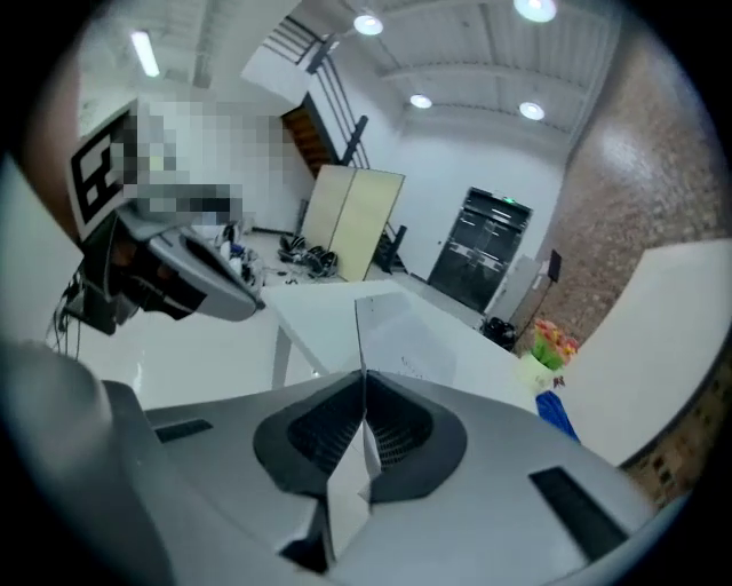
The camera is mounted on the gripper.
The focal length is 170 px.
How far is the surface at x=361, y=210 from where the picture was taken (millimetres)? Roughly 2551 mm.
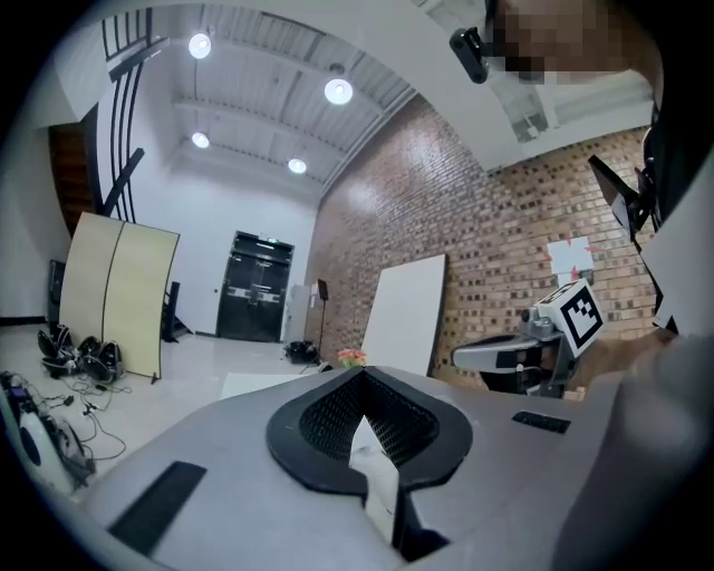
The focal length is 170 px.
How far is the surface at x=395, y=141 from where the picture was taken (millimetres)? Roughly 2575 mm.
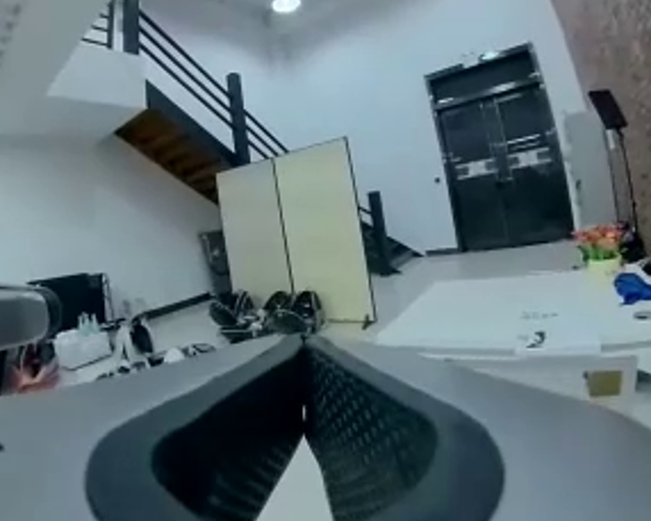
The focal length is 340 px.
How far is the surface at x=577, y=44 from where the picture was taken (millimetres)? Roughly 3516 mm.
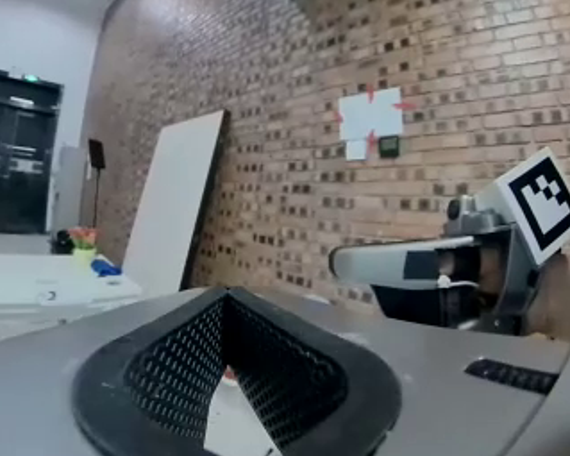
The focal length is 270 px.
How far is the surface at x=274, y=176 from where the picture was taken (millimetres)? Roughly 1548 mm.
